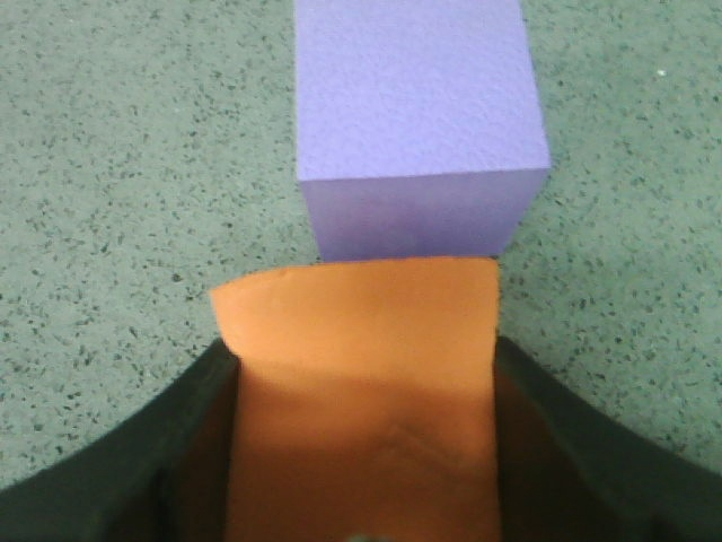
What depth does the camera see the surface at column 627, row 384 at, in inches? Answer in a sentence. The estimated depth of the surface at column 627, row 384 from the camera is 6.6 inches.
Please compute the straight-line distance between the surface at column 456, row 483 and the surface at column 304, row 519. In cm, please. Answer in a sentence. The actual distance between the surface at column 456, row 483 and the surface at column 304, row 519 is close to 2.8 centimeters.
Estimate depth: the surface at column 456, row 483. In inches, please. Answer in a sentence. Relative to the camera, the surface at column 456, row 483 sits at a depth of 3.9 inches.
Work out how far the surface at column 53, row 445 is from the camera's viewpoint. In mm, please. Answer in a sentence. From where the picture was taken, the surface at column 53, row 445 is about 169 millimeters away.
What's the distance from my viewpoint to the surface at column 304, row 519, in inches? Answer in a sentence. Along the camera's viewing axis, the surface at column 304, row 519 is 3.9 inches out.
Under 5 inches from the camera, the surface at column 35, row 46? no
